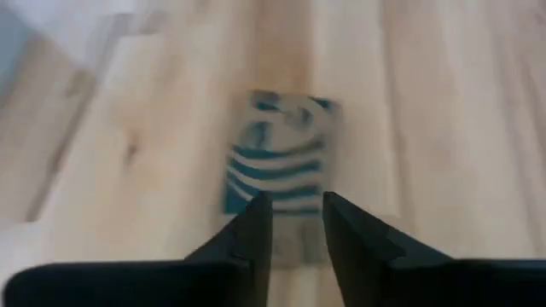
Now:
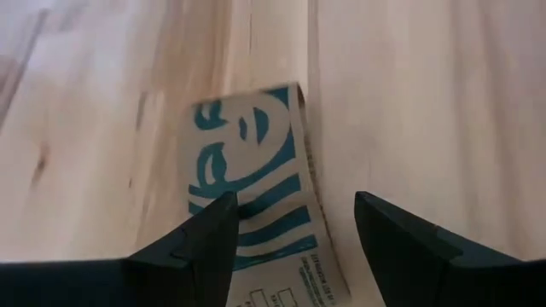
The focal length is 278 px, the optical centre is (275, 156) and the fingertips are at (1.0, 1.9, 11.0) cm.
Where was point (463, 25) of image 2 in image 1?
[506, 69]
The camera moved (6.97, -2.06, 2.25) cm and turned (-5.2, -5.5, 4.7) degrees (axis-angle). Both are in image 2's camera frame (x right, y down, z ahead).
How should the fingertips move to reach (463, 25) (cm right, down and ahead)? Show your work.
Match in image 1: (506, 69)
Lens distortion: small
Corrected for the turn = (506, 69) rotated by (5.2, 5.5, -4.7) degrees = (555, 8)
Disparity in x = 555 - 463 = 92 px
Pixels from centre = 555 - 275 = 280 px
Depth = (focal length * move right - pixels from centre * move ahead) / disparity = (278 * 6.97 - 280 * 2.25) / 92 = (1937.66 - 630) / 92 = 1307.66 / 92 = 14.2 cm
Right of the camera: about 9.8 cm
Down from the camera: about -6.8 cm
Offset = (right, down, depth) - fingertips = (9.8, -6.8, 14.2) - (1.0, 1.9, 11.0) = (8.8, -8.7, 3.2) cm
If I closed now, would that point be between the fingertips? no
